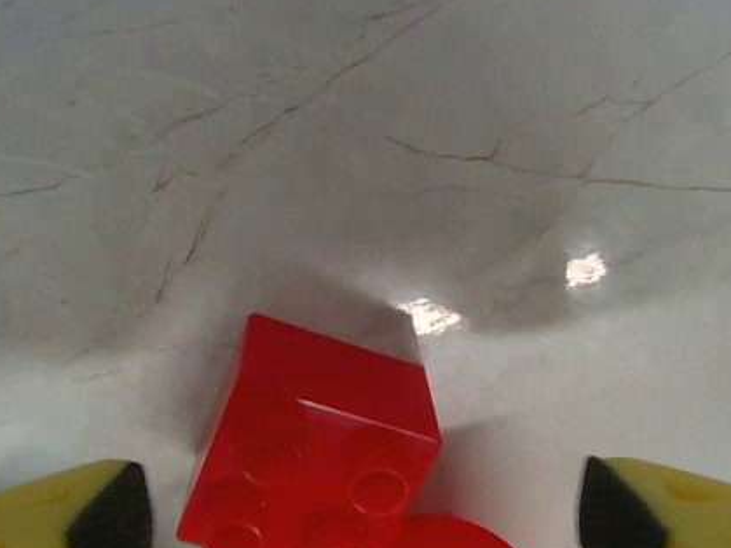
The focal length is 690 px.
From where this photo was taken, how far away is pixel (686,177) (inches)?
The camera is 4.1 in from pixel (686,177).
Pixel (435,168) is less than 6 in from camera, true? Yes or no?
yes
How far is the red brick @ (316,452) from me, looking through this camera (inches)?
The camera is 3.9 in from the red brick @ (316,452).
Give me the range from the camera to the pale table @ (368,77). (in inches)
It's roughly 3.8 in from the lens.
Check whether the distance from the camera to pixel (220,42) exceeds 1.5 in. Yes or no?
yes
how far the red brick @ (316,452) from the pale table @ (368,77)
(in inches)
Roughly 2.1 in in a straight line.
